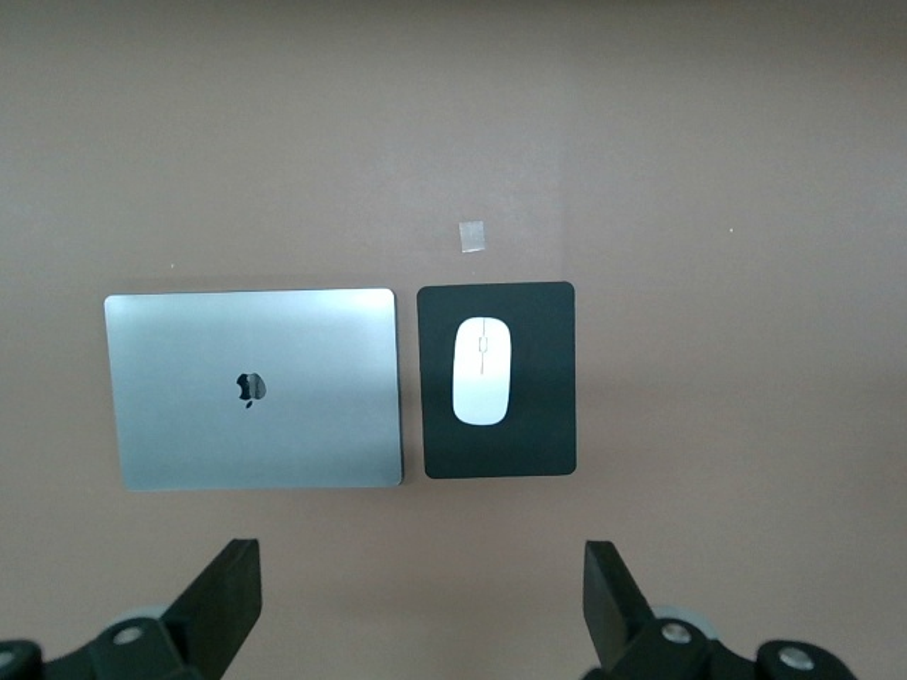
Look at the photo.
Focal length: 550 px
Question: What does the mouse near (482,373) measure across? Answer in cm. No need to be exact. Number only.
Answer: 6

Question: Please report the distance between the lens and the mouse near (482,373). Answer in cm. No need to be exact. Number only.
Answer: 58

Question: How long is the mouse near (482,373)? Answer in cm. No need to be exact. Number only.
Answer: 11

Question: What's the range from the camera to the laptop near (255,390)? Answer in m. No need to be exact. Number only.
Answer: 0.58

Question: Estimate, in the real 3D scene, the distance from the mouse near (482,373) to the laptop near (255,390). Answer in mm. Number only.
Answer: 239

